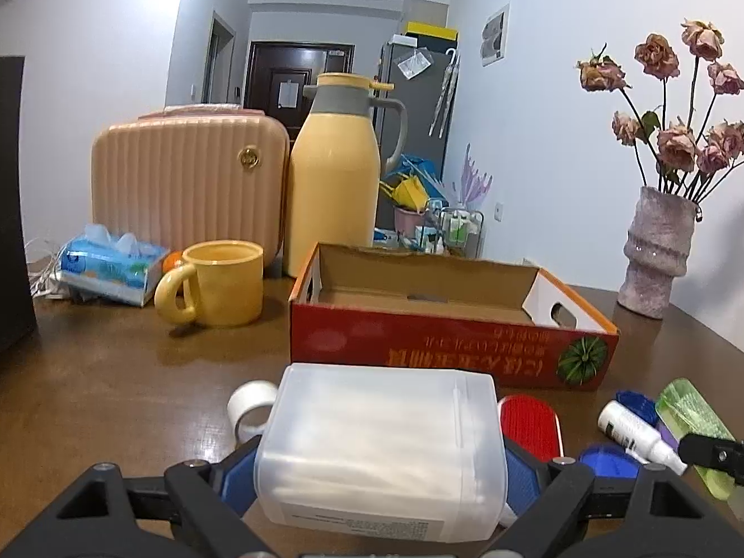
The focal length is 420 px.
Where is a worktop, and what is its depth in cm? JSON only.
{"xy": [103, 390], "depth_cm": 30.8}
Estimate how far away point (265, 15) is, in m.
3.490
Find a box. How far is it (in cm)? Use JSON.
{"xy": [450, 334], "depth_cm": 36.2}
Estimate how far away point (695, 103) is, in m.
0.666
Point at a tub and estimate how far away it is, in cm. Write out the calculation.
Pixel: (378, 452)
Edges: (259, 444), (505, 459)
Size in pixels = sqrt((505 - 259)^2 + (459 - 444)^2) = 246 px
Physical size: about 7.5 cm
Distance = focal length * physical size / size in pixels = 420 * 7.5 / 246 = 12.8 cm
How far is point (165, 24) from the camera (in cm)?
185.0
